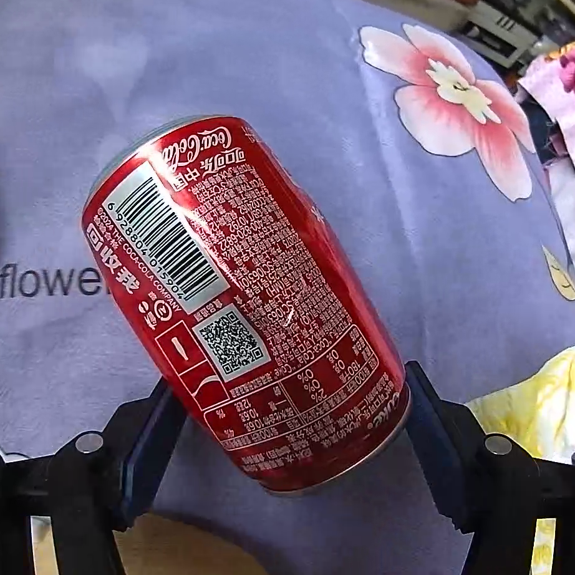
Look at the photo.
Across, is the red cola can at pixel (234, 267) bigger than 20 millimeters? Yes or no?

Yes

